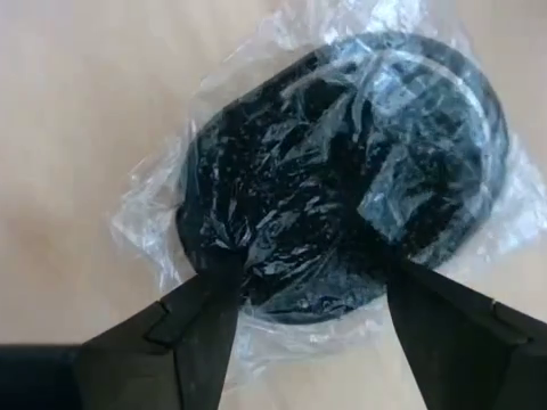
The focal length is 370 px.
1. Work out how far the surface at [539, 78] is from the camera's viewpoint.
4.1 inches
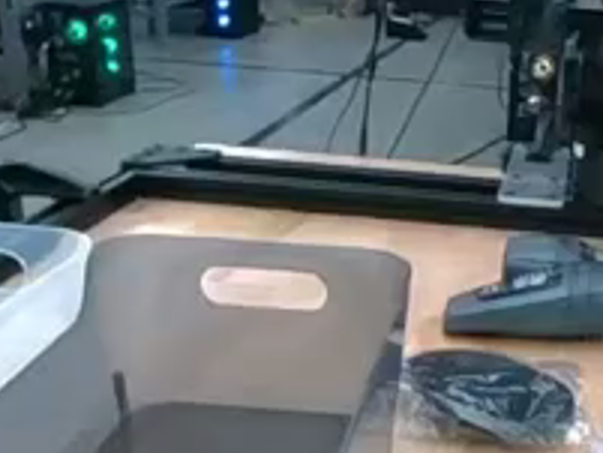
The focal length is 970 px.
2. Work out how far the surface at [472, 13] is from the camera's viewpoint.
22.6 inches
